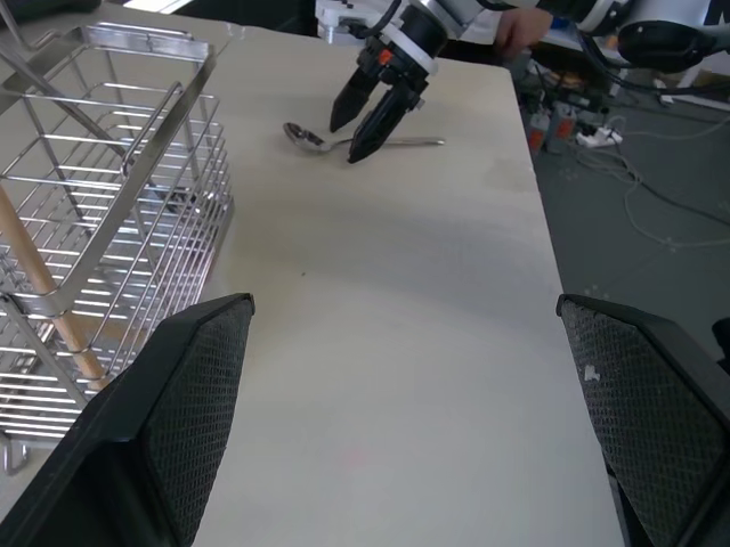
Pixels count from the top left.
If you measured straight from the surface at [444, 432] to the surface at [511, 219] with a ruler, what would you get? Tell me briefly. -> ~0.224 m
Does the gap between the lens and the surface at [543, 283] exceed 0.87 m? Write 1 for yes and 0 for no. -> 0
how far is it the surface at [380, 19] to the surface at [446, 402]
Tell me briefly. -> They're about 0.324 m apart.
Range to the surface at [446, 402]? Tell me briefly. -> About 0.281 m.
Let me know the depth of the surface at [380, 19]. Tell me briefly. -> Close to 0.391 m.
